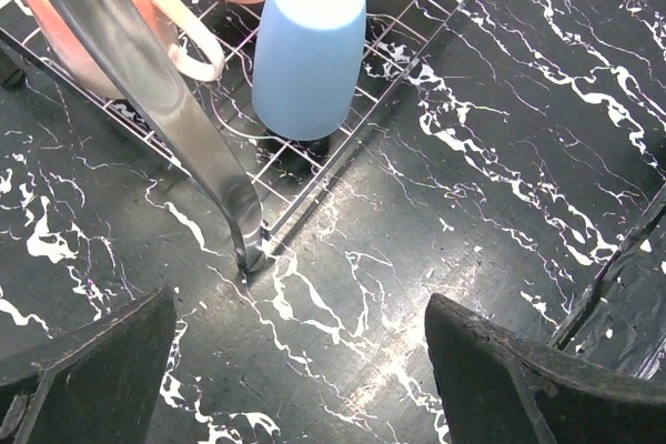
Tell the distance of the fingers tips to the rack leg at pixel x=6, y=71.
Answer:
approx. 36.2 cm
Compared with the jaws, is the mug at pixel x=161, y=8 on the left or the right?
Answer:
left
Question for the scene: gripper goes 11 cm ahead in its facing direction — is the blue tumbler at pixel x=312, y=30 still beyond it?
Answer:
yes
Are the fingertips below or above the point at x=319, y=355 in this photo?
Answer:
above
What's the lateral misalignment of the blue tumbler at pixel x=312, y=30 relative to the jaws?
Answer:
right: 0.6 cm
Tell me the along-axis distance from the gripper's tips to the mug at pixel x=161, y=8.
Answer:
approx. 20.1 cm
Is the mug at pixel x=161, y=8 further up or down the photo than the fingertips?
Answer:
up
